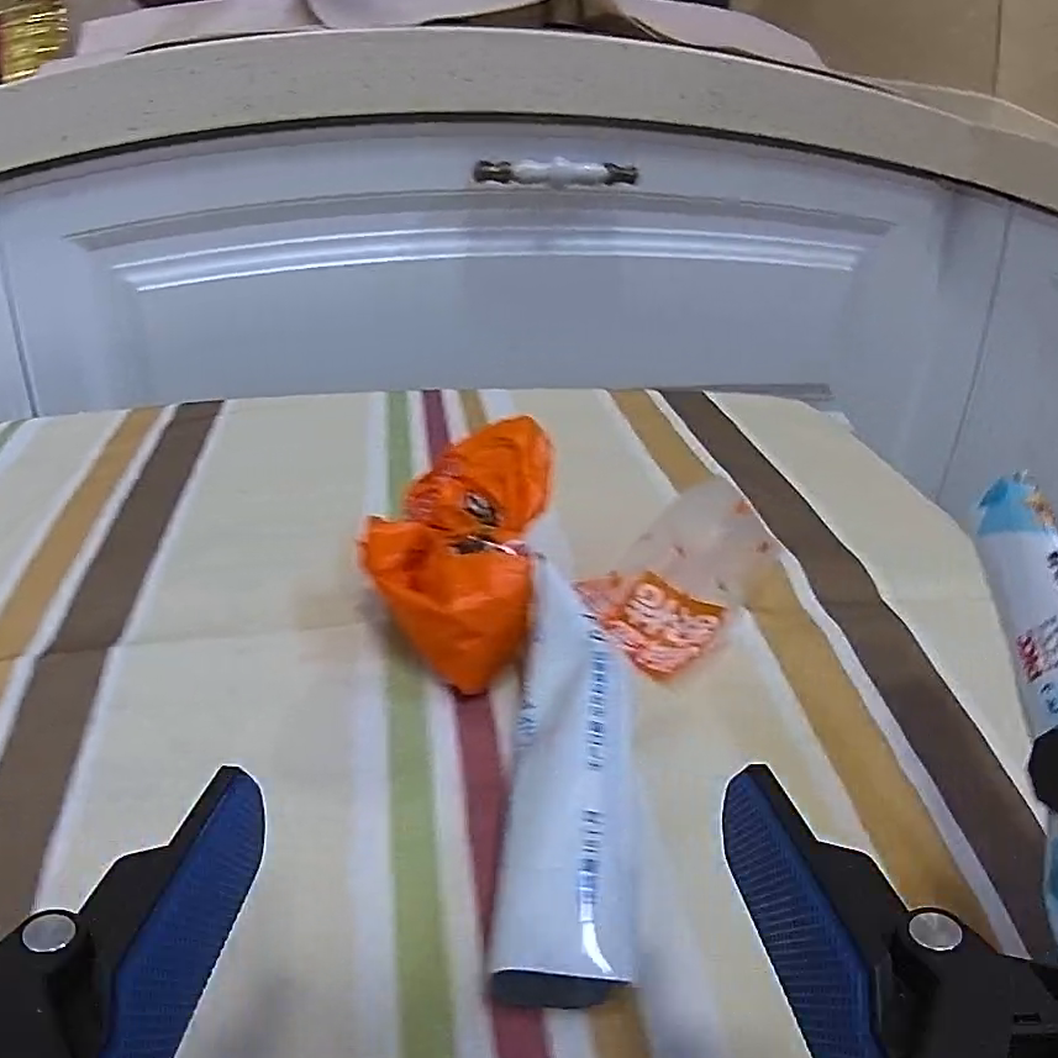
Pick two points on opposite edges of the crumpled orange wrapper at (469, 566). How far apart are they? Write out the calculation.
Real span ~ 6.7 cm
Opposite edges: (399, 630), (551, 492)
Apparent span = sqrt((551 - 399)**2 + (630 - 492)**2) = 205 px
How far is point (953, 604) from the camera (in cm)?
27.2
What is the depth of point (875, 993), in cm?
6.4
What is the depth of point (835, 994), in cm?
6.9
